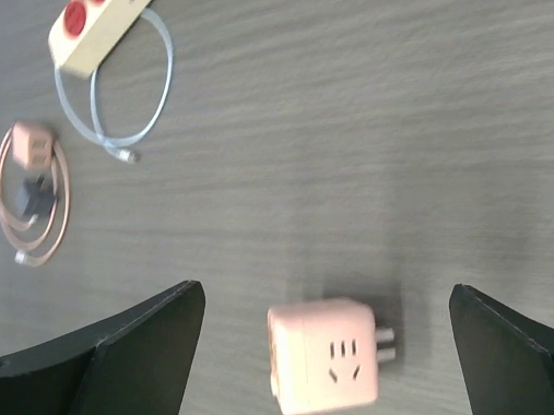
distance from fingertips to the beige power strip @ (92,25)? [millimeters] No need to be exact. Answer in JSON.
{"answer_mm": 383}
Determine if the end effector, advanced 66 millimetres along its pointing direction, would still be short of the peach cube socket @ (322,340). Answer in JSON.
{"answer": false}
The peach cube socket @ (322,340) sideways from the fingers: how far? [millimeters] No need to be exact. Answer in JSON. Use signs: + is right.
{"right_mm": -3}
